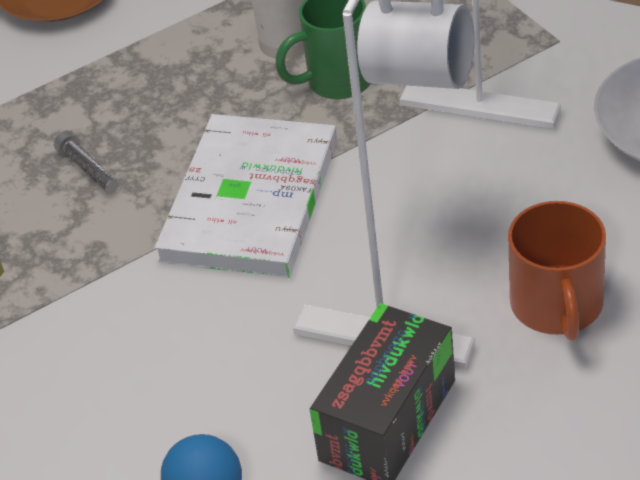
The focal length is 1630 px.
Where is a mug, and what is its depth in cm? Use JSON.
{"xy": [324, 48], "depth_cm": 163.5}
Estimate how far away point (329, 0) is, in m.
1.670
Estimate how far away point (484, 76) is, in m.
1.683
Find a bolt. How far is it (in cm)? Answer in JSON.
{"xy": [84, 160], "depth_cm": 162.7}
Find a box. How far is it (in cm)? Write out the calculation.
Location: (383, 394)
Endpoints: (337, 468), (428, 319)
Size in the image = sqrt((428 - 337)^2 + (468 - 319)^2) = 175 px
Actual size ≈ 14.6 cm
Distance = focal length * actual size / size in the image = 1630 * 14.6 / 175 = 136.0 cm
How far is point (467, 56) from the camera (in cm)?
138.7
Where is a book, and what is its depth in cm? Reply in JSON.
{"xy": [248, 195], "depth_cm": 156.4}
